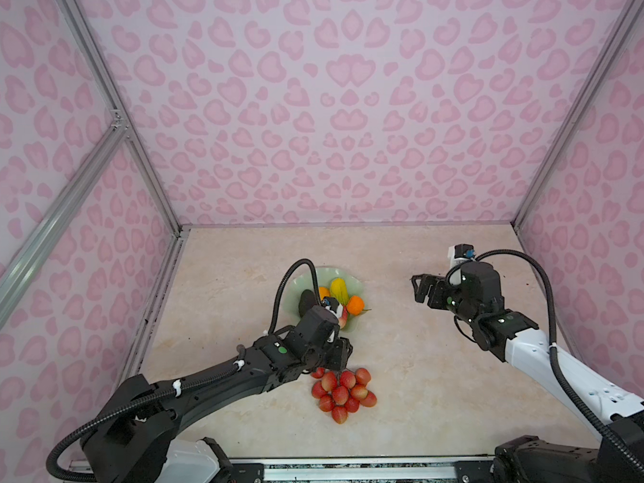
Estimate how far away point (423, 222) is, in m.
1.268
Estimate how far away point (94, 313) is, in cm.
87.1
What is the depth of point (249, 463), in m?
0.768
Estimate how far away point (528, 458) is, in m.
0.613
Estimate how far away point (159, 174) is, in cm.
110.7
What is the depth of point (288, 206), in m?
1.216
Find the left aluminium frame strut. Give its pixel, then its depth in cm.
(115, 131), 90.9 cm
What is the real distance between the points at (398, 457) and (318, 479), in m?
0.178
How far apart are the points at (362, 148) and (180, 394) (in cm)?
82.0
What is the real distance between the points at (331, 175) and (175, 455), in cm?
84.4
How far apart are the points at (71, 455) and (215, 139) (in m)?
0.836
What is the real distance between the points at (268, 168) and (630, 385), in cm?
108.6
